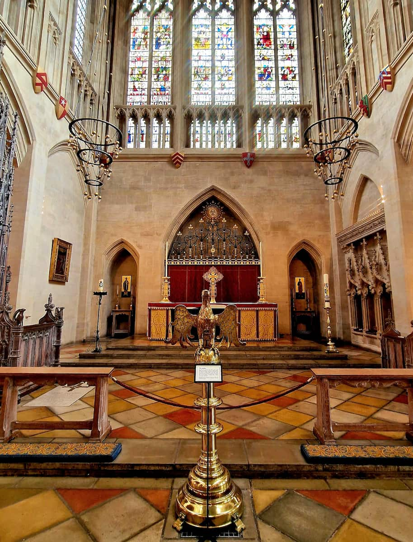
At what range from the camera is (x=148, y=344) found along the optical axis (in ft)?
22.2

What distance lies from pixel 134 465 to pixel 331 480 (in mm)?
1473

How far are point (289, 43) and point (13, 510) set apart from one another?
14086 mm

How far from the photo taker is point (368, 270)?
7.20 m

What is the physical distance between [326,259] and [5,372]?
8.67 metres

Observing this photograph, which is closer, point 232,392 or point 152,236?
point 232,392

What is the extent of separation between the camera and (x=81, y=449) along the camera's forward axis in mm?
2328

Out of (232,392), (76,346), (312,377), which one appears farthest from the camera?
(76,346)

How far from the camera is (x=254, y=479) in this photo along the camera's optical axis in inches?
84.0

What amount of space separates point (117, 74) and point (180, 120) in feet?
9.66

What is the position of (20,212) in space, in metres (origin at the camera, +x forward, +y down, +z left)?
(5.70, -1.17, 3.68)

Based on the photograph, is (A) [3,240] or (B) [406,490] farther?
(A) [3,240]

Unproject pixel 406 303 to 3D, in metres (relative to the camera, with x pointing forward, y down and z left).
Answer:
(5.47, 0.61, -3.80)

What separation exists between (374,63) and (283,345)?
22.5 feet

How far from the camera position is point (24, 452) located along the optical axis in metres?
2.27

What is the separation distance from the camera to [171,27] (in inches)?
429

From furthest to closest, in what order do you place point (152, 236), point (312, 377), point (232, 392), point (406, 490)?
point (152, 236) → point (232, 392) → point (312, 377) → point (406, 490)

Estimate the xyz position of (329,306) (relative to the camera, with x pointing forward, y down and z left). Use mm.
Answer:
(6066, 738, -2584)

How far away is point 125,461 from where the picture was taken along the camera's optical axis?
2.21 m

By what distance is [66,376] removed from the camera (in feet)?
8.43

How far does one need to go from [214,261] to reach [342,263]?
3.90 metres

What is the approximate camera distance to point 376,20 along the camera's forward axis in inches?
262

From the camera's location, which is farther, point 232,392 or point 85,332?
point 85,332
